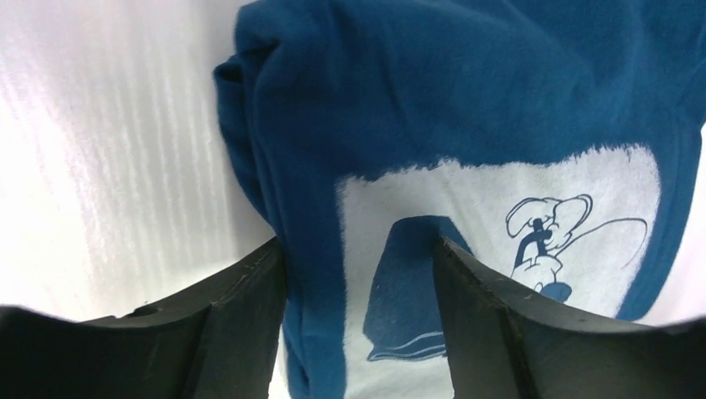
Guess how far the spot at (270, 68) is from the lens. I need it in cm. Around 10.9 centimetres.
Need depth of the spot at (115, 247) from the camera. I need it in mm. Around 128 millimetres.
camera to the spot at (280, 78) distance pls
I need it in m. Around 0.111 metres.
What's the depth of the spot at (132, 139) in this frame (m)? Around 0.117 metres.
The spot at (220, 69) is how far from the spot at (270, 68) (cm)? Around 1.9 centimetres.
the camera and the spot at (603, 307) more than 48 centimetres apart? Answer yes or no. No.
